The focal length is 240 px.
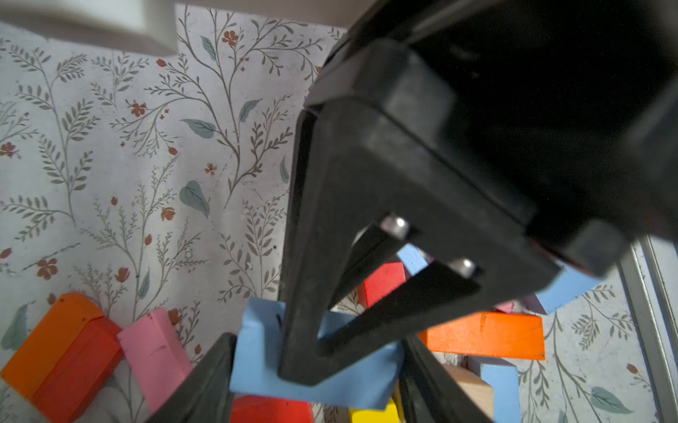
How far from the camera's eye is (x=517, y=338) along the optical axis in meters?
0.167

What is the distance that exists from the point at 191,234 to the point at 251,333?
0.438 feet

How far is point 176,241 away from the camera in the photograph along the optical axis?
7.34 inches

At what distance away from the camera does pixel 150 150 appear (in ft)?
0.645

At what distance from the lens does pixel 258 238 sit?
0.616ft

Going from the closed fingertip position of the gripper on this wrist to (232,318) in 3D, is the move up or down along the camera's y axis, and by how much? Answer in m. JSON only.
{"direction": "down", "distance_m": 0.027}

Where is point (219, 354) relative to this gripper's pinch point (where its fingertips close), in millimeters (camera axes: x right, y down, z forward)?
(-33, -6, -18)

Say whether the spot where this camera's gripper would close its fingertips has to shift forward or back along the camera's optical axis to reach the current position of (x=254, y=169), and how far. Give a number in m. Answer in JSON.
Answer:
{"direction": "forward", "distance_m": 0.100}

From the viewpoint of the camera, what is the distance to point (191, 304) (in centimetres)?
18.0

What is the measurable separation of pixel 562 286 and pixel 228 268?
25.5cm

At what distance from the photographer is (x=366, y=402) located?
0.286ft

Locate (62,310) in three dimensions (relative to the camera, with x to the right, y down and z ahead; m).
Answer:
(-0.181, 0.066, 0.164)

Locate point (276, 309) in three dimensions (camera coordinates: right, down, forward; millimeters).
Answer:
(-17, 35, 89)

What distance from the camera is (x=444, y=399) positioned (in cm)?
7.2

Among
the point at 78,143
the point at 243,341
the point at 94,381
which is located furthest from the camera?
the point at 78,143

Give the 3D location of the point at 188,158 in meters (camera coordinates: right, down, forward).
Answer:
(-0.111, -0.040, 0.196)

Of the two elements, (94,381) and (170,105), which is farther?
(170,105)

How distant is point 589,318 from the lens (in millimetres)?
187

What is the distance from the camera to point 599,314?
18.8 cm

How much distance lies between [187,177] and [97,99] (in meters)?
0.105

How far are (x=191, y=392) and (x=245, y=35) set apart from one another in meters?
0.247

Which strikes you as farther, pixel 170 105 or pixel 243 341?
pixel 170 105

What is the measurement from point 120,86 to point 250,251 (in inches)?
6.96

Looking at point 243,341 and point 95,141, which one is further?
point 95,141

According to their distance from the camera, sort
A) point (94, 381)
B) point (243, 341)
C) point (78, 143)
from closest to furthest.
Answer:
point (243, 341) < point (94, 381) < point (78, 143)

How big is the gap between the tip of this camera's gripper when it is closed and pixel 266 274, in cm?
9.9
